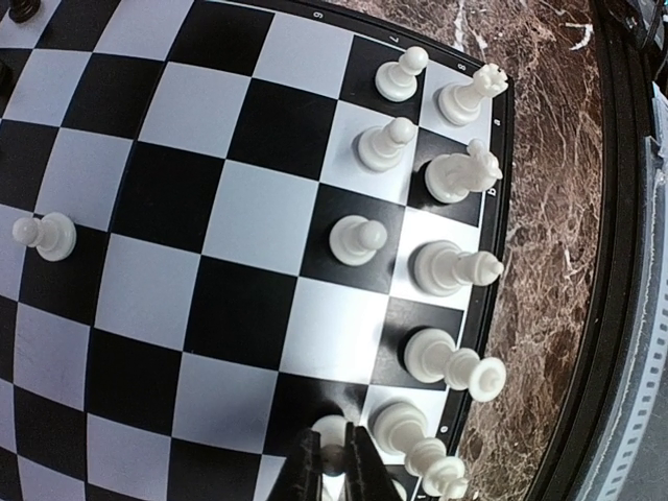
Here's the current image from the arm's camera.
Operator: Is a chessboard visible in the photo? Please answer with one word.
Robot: Yes
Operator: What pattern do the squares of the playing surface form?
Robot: A black-and-white checkered pattern
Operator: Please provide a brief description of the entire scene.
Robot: The photo looks down on a board game in progress, with pale pieces standing mostly along the right side of the board and one set apart at the left. A brown stone-like surface is visible beyond the board's edge, and dark gripper fingers appear at the bottom of the view.
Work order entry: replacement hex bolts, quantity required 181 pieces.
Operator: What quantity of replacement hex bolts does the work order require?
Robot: 181 pieces
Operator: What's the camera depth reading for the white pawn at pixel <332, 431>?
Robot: about 101 mm
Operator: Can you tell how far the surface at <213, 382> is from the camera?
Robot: about 107 mm
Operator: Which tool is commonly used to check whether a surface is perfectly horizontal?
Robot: A spirit level
